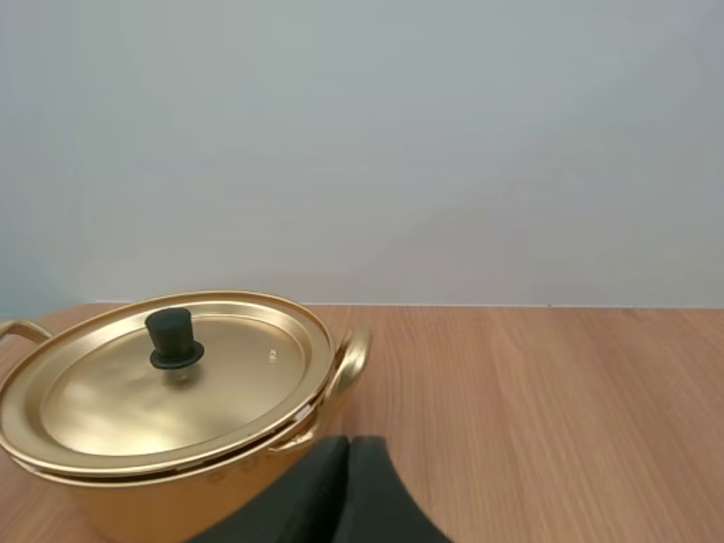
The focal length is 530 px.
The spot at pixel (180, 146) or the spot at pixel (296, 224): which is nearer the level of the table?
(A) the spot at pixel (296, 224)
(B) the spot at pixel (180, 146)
A
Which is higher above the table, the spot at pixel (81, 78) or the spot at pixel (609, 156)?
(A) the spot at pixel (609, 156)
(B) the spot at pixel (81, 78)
B
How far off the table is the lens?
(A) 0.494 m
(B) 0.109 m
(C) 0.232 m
C
